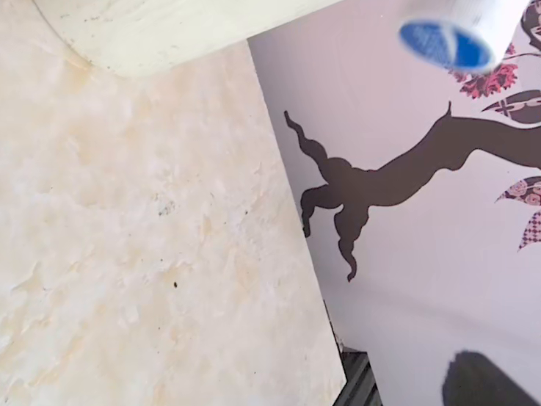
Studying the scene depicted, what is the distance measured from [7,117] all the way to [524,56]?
0.575 m

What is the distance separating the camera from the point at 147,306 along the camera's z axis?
447 mm

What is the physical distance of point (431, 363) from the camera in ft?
2.506

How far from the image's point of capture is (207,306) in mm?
518

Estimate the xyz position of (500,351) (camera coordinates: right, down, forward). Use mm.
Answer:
(288, 167, 716)

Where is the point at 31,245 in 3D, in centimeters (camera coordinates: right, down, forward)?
(-17.7, 2.8, 35.4)

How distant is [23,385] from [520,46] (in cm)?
61.1

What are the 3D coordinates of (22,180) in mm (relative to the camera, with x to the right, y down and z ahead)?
(-187, -16, 354)

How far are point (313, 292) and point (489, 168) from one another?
270mm

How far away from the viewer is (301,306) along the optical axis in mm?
676

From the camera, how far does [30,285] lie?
0.351 m

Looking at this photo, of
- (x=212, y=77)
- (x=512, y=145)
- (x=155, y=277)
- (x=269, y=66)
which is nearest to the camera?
(x=155, y=277)

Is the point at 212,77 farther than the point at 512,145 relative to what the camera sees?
No

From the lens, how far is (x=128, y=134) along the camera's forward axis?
0.456 metres

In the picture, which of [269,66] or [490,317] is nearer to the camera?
[490,317]

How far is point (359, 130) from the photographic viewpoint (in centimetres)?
72.5

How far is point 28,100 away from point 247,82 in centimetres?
35.4

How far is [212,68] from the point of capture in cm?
60.0

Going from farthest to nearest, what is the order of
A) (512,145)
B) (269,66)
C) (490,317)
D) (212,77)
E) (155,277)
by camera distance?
(269,66) > (490,317) > (512,145) > (212,77) > (155,277)

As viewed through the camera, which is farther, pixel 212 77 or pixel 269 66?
pixel 269 66

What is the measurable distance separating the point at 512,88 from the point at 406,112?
0.126 m

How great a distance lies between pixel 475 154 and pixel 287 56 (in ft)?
0.943

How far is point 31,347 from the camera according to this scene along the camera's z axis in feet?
1.140
